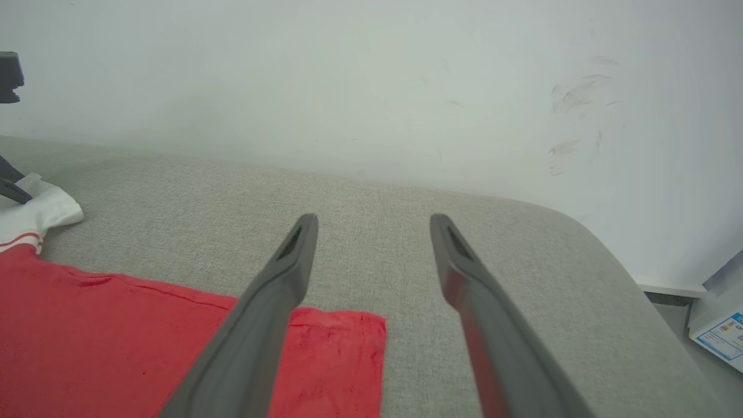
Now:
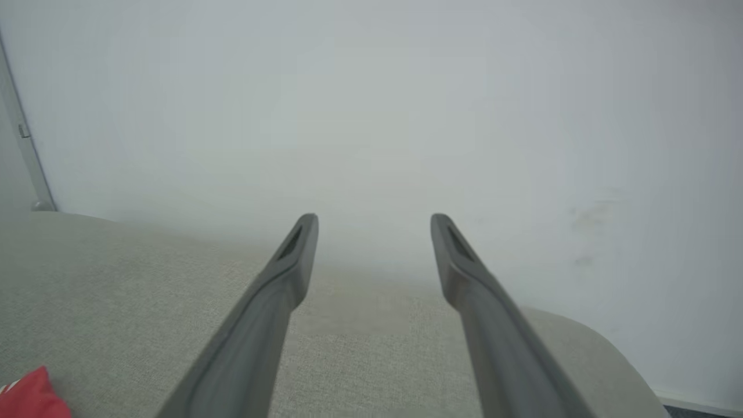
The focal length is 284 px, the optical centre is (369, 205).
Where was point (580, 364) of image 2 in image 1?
[558, 246]
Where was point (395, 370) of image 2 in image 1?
[346, 265]
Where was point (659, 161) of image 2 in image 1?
[667, 14]
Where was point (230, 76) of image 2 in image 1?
out of view
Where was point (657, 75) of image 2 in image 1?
out of view
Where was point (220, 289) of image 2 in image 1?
[127, 193]
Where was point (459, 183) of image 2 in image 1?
[429, 52]
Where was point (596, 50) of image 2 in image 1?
out of view
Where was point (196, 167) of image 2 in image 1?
[97, 57]
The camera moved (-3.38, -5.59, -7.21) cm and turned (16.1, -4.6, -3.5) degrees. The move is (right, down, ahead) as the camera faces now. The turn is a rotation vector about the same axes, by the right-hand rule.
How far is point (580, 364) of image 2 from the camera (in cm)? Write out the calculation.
Match in image 1: (558, 246)
Lens distortion: too large to triangulate
Estimated depth ≈ 33.9 cm
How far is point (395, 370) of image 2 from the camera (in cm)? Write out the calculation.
Match in image 1: (346, 265)
Lens distortion: small
Corrected for the turn = (346, 265) rotated by (-16.1, 4.6, 3.5) degrees = (361, 355)
Shift in x = 361 − 395 = -34 px
Pixels from centre = 361 − 369 = -8 px
Depth = (focal length × move right − pixels from centre × move ahead) ÷ shift = (284 × (-3.38) − (-8) × (-7.21)) ÷ (-34) = (-959.92 − 57.68) ÷ (-34) = -1017.6 ÷ (-34) = 29.9 cm
